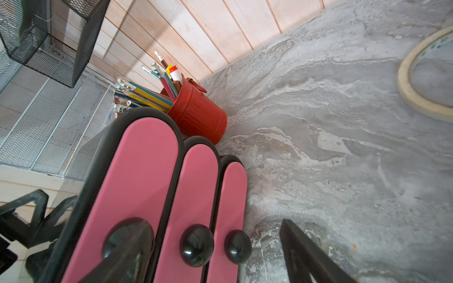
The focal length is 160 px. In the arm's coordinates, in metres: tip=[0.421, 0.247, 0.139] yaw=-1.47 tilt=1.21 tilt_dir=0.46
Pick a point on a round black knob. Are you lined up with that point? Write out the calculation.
Round black knob: at (197, 239)
Spot straight below the gripper: (296, 242)
Offset right in the image: about -0.039 m
Offset up in the image: about -0.001 m
Image right, in the arm's axes = (cos(yaw), sin(yaw)) = (cos(-1.47), sin(-1.47)) = (0.101, -0.995)
Image up, in the arm's axes = (-sin(yaw), cos(yaw)) = (0.995, 0.101)
Move = offset right * image right + offset up * image up = -0.039 * (0.101, -0.995) + (-0.001) * (0.995, 0.101) = (-0.005, 0.039) m
Goal = tip + move = (0.421, 0.247) + (-0.005, 0.039) = (0.416, 0.286) m
Length of the move = sqrt((-0.005)^2 + 0.039^2) = 0.039 m
Lined up (within 0.02 m)? 0.039 >= 0.02, so no
